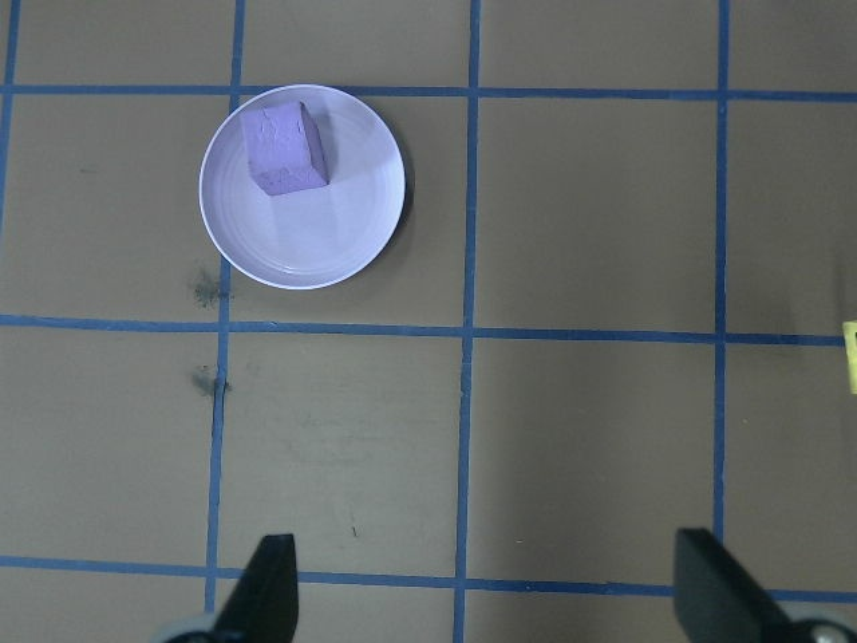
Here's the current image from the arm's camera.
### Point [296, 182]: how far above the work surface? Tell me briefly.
Its height is 2.8 cm.

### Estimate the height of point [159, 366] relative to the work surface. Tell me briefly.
Its height is 0.0 cm.

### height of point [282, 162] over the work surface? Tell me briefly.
Its height is 6.3 cm.

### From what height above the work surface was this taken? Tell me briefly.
It's 60.1 cm up.

